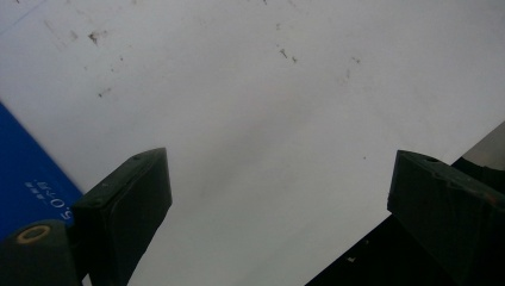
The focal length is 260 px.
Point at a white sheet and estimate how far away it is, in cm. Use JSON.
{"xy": [268, 107], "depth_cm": 20.4}
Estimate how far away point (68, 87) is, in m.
0.190
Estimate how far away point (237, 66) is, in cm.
20.0
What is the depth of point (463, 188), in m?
0.064
